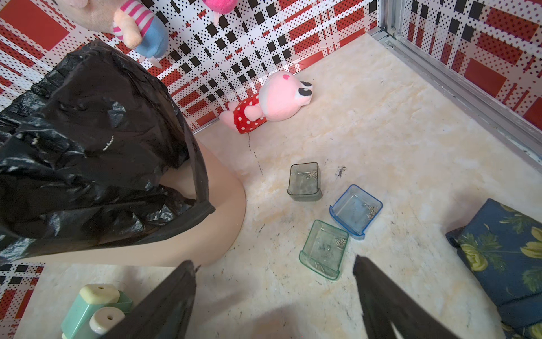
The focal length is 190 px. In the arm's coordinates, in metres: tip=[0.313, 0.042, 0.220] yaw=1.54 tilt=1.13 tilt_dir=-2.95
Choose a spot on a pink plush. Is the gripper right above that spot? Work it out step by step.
Pink plush: at (284, 93)
Going straight down, the gripper lands at: (339, 298)
Offset right in the image ≈ -0.034 m
Offset up in the image ≈ 0.318 m
Image right, in the arm's axes = (cos(yaw), sin(yaw)) = (cos(1.54), sin(1.54)) = (0.031, 1.000)
Image up, in the arm's axes = (-sin(yaw), cos(yaw)) = (-1.000, 0.031)
Move = offset right × image right + offset up × image up = -0.034 × (0.031, 1.000) + 0.318 × (-1.000, 0.031) = (-0.319, -0.024) m
Goal = tip + move = (0.313, 0.042) + (-0.319, -0.024) = (-0.006, 0.018) m
Distance to move = √((-0.319)² + (-0.024)²) = 0.320 m
Lined up (within 0.02 m)? 0.320 ≥ 0.02, so no
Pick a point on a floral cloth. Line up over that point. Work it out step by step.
Floral cloth: at (497, 244)
Going straight down, the gripper lands at: (339, 298)
Offset right in the image ≈ 0.165 m
Offset up in the image ≈ 0.039 m
Image right, in the arm's axes = (cos(yaw), sin(yaw)) = (cos(1.54), sin(1.54)) = (0.031, 1.000)
Image up, in the arm's axes = (-sin(yaw), cos(yaw)) = (-1.000, 0.031)
Move = offset right × image right + offset up × image up = 0.165 × (0.031, 1.000) + 0.039 × (-1.000, 0.031) = (-0.034, 0.166) m
Goal = tip + move = (0.313, 0.042) + (-0.034, 0.166) = (0.279, 0.208) m
Distance to move = √((-0.034)² + 0.166²) = 0.169 m
Lined up before the move (within 0.02 m)? 0.169 ≥ 0.02, so no
